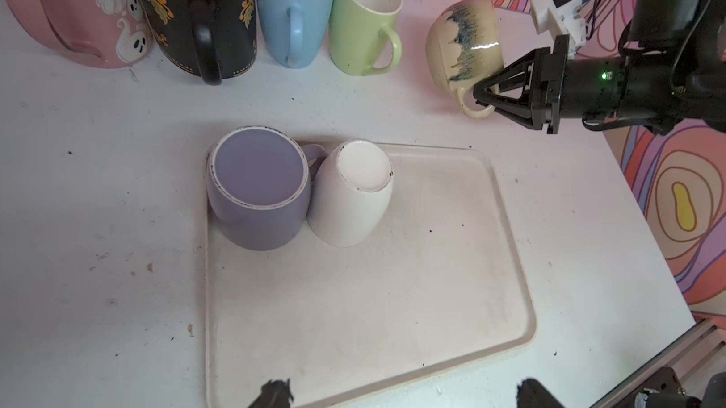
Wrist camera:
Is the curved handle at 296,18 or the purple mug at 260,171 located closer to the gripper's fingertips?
purple mug

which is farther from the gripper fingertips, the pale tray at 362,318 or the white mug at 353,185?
pale tray

